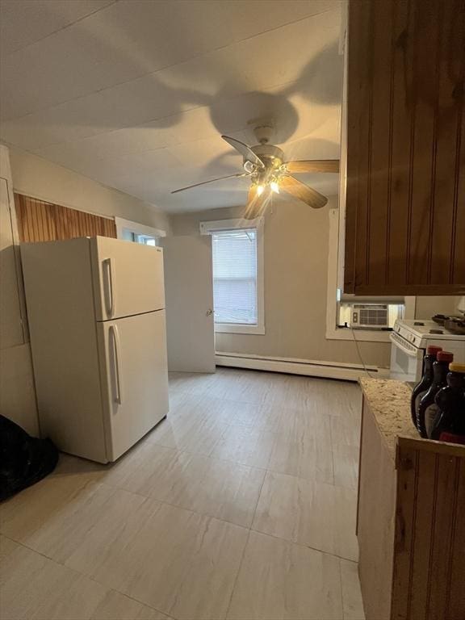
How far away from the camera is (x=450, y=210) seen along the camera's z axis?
61cm

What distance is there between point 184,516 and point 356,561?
917 millimetres

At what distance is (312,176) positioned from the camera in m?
2.66

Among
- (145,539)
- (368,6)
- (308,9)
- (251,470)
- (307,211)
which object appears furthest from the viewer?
(307,211)

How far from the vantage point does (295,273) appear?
346cm

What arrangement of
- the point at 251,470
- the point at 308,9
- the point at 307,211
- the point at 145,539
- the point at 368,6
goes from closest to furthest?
the point at 368,6 < the point at 308,9 < the point at 145,539 < the point at 251,470 < the point at 307,211

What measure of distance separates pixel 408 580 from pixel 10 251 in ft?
8.95

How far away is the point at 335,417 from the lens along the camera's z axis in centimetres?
253

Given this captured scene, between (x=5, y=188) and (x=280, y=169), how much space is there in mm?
2004

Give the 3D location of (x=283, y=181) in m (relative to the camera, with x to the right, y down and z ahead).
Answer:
(0.38, -0.95, 1.91)

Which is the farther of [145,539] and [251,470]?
[251,470]

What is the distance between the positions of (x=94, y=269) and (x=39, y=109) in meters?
0.97

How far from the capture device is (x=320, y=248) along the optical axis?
3322 mm

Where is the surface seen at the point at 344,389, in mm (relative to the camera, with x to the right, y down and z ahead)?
(1368, 973, 3152)

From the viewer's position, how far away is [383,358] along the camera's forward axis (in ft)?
10.5

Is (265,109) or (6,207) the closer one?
(265,109)

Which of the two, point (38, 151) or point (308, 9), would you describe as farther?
point (38, 151)

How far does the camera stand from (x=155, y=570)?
1.23 meters

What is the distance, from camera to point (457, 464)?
63 centimetres

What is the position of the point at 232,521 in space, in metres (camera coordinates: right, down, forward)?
(0.00, 1.20, 1.46)

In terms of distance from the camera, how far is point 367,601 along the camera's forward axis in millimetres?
1004

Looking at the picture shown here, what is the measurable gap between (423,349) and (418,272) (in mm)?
1921

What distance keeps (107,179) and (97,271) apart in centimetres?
143
